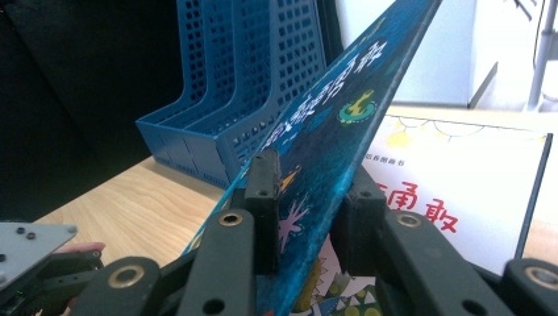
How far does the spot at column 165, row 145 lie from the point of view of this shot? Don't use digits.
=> forty-eight centimetres
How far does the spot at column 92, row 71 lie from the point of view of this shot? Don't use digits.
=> one hundred ten centimetres
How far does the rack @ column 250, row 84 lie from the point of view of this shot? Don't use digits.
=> forty-nine centimetres
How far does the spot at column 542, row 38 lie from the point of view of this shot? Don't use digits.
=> one hundred thirty-seven centimetres
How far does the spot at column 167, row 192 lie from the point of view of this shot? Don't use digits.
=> forty-five centimetres
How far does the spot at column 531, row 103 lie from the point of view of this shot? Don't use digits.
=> one hundred fifty centimetres
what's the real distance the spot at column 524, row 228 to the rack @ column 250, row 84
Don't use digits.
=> forty-one centimetres
